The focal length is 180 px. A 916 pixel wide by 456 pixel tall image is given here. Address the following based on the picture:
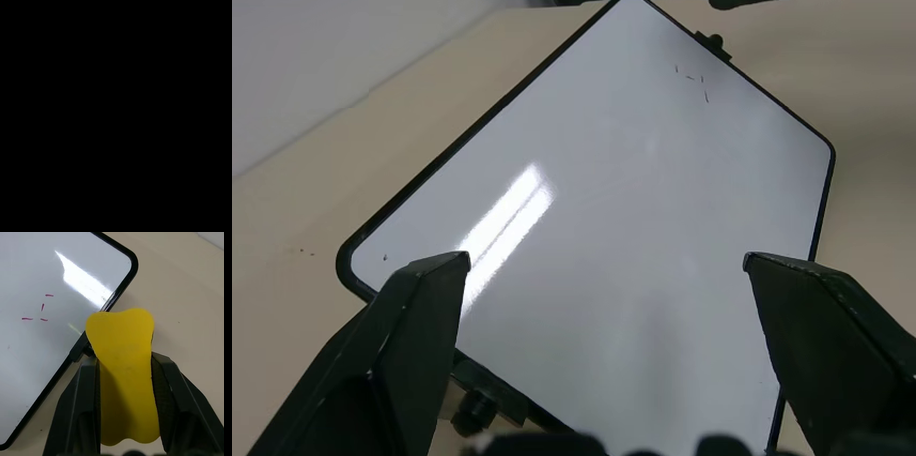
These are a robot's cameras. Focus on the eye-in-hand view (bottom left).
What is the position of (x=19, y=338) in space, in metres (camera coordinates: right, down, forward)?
(-0.082, -0.005, 0.159)

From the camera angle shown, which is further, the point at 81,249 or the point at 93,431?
the point at 81,249

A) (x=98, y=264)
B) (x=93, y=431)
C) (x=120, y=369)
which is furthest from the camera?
(x=98, y=264)

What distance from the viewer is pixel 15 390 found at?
15.6 cm

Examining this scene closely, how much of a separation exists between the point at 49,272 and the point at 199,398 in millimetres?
149

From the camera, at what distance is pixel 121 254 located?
14.7 centimetres

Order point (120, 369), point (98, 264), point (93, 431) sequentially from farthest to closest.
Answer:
point (98, 264) → point (120, 369) → point (93, 431)

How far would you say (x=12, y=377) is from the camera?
0.516ft

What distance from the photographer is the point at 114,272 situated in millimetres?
148

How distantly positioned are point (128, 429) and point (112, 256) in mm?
127

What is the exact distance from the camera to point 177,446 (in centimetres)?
6.9

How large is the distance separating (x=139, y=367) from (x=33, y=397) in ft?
0.35

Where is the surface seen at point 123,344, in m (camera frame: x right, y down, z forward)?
(0.006, 0.000, 0.093)

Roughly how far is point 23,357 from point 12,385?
0.085 feet

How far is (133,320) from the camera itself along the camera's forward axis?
97mm

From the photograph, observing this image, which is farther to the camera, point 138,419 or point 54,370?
point 54,370

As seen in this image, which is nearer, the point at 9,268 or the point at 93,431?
the point at 93,431

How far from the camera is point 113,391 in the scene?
0.293ft

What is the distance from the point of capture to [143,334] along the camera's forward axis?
94mm

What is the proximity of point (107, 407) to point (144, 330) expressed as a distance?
0.04 meters

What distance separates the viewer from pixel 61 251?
156mm

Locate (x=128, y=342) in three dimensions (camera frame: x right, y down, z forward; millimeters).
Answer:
(8, -1, 93)
